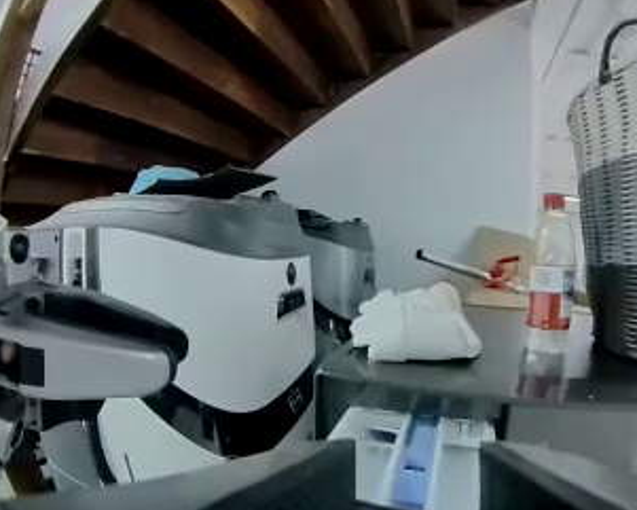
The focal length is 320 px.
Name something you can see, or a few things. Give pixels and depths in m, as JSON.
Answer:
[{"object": "bottle", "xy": [549, 274], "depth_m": 0.344}, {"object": "drawer", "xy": [417, 472], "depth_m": 0.229}]

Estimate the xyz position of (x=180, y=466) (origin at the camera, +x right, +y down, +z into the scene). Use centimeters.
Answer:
(-27.2, 37.4, 51.6)

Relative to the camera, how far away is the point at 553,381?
0.850ft

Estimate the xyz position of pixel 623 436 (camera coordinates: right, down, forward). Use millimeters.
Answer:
(276, 173, 177)

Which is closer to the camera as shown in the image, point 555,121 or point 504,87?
point 504,87

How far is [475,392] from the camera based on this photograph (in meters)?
0.26

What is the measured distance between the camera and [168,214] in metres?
0.57

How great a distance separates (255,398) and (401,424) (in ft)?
1.30

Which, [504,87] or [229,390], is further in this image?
[504,87]

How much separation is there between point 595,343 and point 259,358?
0.62 m

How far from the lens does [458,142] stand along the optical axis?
5.167 feet

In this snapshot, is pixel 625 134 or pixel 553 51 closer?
pixel 625 134

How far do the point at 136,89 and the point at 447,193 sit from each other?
153.0cm

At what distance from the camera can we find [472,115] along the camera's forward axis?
153.3 cm

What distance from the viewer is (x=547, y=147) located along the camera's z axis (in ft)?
10.80

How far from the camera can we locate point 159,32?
100.2cm

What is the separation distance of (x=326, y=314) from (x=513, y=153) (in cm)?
132.2

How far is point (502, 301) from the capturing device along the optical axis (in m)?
0.75
